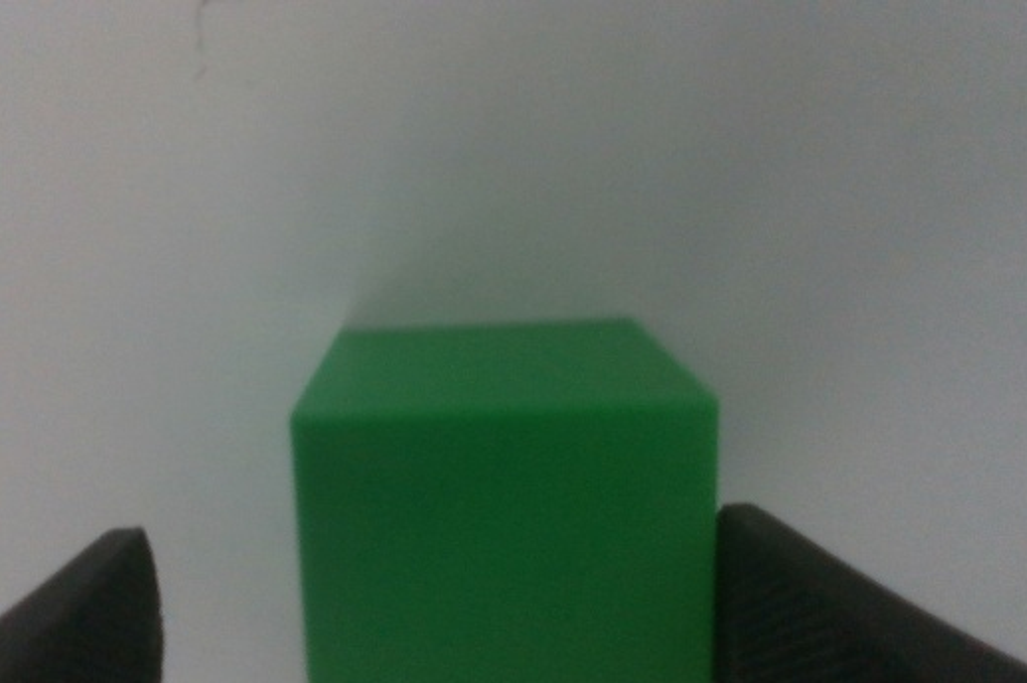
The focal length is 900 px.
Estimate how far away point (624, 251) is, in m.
0.158
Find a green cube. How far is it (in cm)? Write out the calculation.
Position in the image: (505, 443)
Edges: (298, 517), (714, 517)
Size in the image = 714 − 298 = 416 px
Actual size ≈ 5.2 cm
Distance = focal length × actual size / size in the image = 900 × 5.2 / 416 = 11.2 cm
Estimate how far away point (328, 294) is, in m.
0.161
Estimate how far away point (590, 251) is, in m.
0.158
